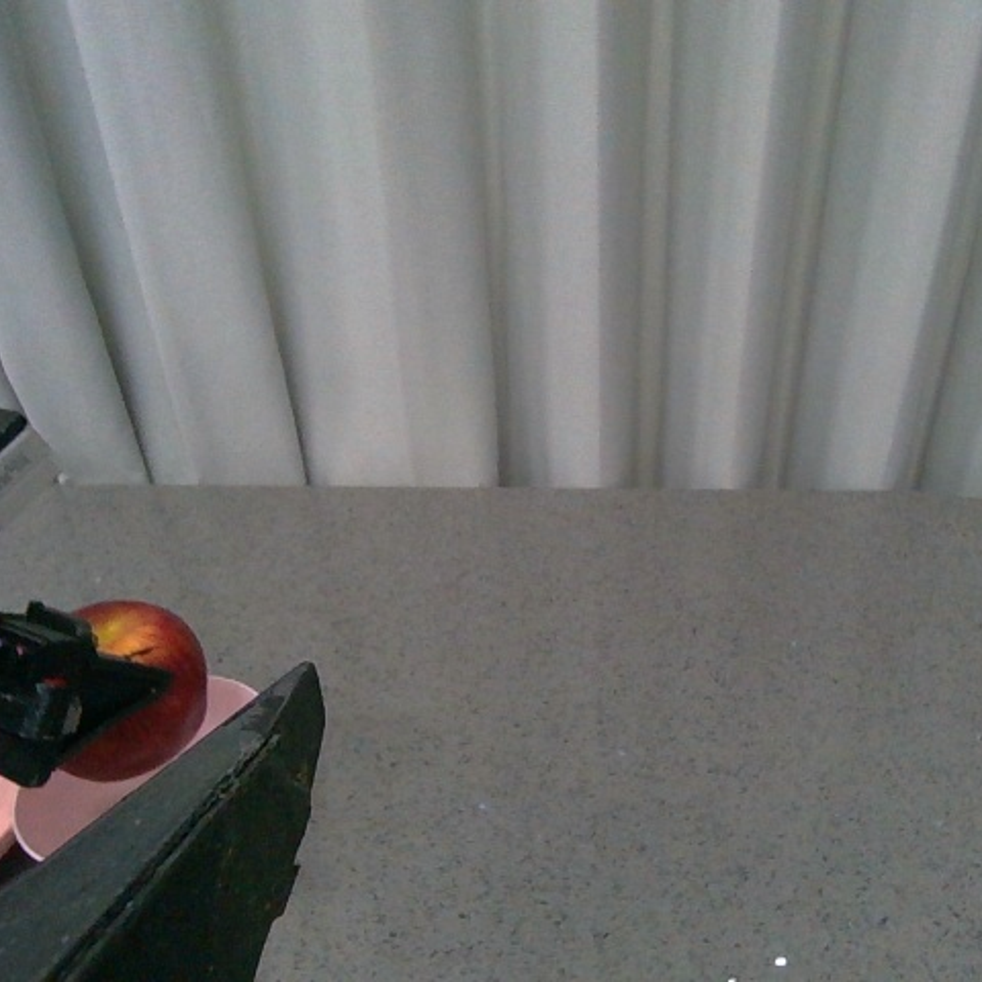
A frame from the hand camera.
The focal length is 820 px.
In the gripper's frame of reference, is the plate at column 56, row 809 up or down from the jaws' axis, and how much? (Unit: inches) The up/down move of the end effector in its own frame that lines it up with the plate at column 56, row 809 is 10.2 inches down.
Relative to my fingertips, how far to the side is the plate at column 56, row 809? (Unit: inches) It's 10.4 inches to the left.
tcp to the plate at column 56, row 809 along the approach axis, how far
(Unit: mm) 191 millimeters forward.
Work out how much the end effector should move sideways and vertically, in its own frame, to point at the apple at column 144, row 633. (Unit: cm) The gripper should go 19.6 centimeters to the left and 15.6 centimeters down.
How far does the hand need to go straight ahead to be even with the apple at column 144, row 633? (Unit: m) 0.200 meters ahead.
